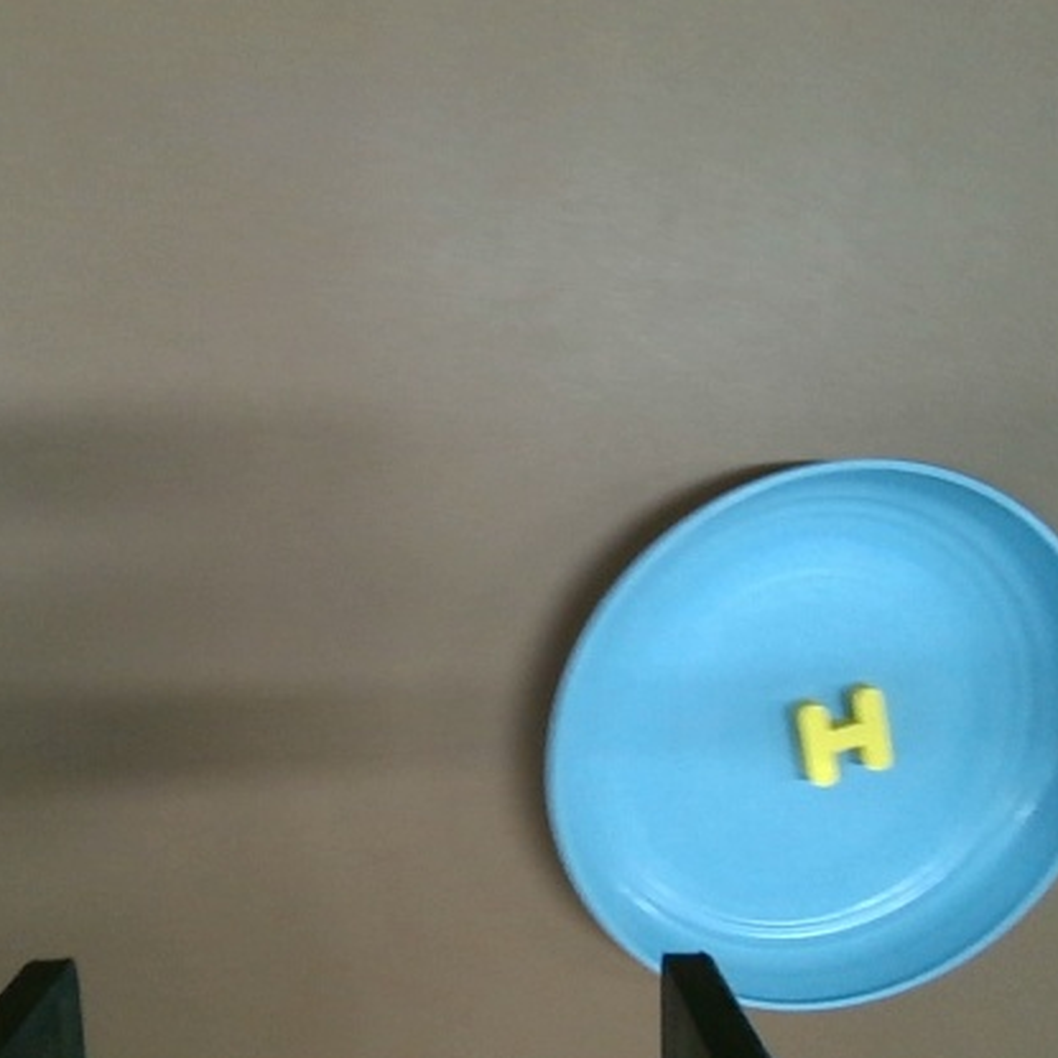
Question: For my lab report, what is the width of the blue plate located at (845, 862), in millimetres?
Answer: About 197 mm

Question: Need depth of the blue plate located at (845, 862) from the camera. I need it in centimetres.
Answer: About 36.2 cm

